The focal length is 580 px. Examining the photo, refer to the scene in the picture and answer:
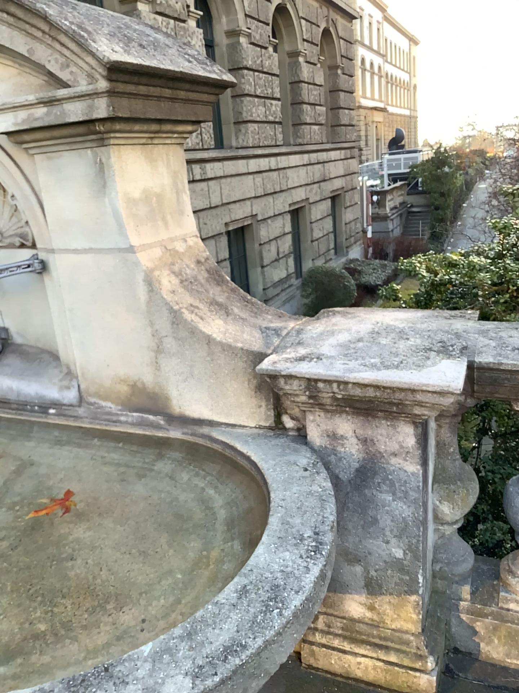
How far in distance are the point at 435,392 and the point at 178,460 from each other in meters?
0.92

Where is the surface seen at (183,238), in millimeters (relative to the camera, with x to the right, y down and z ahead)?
(-257, -347, 1998)

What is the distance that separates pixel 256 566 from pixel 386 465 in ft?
1.82

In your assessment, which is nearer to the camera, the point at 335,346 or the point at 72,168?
the point at 335,346

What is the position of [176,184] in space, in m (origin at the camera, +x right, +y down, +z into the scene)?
(-0.28, -0.53, 1.97)

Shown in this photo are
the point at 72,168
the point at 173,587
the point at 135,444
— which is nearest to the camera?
the point at 173,587

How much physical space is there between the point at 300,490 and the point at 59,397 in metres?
1.06

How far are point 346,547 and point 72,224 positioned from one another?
51.3 inches

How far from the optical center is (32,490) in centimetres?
230

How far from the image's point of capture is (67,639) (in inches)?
42.5

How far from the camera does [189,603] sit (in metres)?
1.12

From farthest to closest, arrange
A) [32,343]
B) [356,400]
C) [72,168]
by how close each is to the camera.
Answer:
1. [32,343]
2. [72,168]
3. [356,400]

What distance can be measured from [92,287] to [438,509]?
4.27ft

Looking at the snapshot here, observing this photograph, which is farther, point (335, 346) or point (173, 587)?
point (335, 346)

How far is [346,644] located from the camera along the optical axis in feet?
5.96

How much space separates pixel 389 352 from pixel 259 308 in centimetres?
60

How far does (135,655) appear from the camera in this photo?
3.30 feet

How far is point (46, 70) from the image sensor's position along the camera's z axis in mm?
1706

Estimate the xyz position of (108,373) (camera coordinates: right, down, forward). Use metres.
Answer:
(-0.51, 0.12, 1.97)

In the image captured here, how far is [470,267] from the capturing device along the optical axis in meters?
2.53

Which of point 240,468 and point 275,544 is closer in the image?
point 275,544

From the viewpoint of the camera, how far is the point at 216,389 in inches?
70.6

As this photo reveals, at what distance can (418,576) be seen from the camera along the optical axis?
174cm
